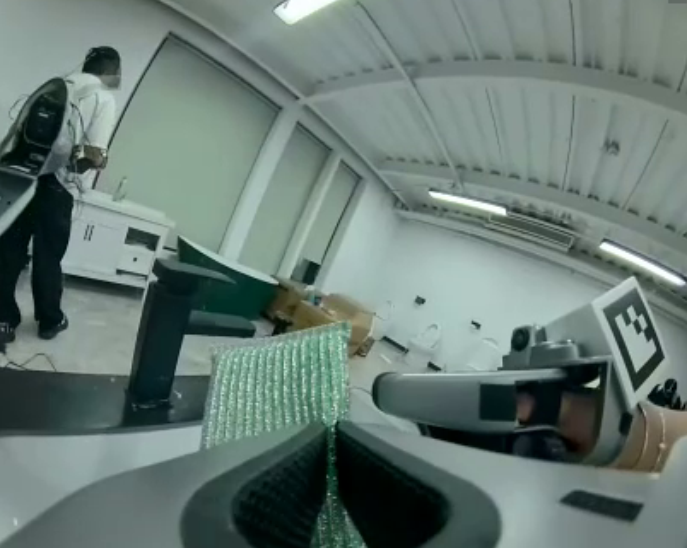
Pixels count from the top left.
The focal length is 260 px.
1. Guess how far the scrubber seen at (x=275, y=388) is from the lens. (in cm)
about 11.6 centimeters
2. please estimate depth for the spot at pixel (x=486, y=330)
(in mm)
about 3715 millimeters
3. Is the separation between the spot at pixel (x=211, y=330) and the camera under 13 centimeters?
no
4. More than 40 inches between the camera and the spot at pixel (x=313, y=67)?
yes
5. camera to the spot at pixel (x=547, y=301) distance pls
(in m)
about 3.310 meters
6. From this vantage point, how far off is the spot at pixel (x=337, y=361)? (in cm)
about 12.8 centimeters
